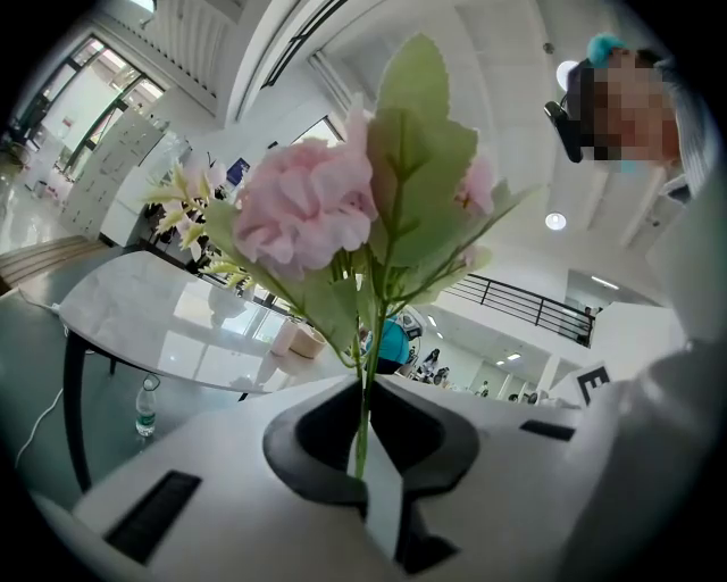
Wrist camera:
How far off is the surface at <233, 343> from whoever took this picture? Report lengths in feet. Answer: 1.4 ft.
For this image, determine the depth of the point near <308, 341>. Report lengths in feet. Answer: 2.1 ft.
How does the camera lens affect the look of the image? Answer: The wide fisheye view bends straight lines and leaves the corners dark.
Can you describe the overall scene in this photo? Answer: A pink flower with green leaves is in front of the camera, with a black piece around its stem. Behind it is a bright, white room with a shiny table, a railing and some people in the background. A person with a blurred-out face is at the upper right.
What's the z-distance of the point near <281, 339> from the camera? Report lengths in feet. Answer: 1.7 ft.
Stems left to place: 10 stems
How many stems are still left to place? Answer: 10 stems
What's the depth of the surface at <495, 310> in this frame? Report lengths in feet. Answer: 13.3 ft.
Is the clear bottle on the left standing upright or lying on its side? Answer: Standing upright
